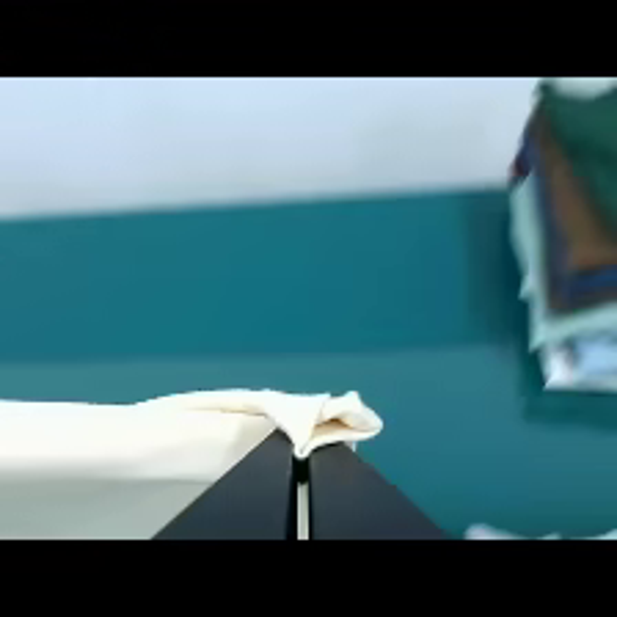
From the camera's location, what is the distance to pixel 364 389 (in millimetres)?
641

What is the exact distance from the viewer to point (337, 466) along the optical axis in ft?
0.435

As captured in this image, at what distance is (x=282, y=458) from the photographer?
0.140 m

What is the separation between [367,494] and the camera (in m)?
0.119

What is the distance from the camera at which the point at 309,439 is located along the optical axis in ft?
0.484

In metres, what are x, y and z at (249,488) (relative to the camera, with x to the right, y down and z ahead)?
(-0.004, 0.028, 0.122)

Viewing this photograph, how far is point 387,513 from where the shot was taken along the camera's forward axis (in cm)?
11.0

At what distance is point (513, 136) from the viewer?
763mm

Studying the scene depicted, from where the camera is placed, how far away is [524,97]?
73.0 centimetres

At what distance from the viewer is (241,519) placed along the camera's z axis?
0.110 metres
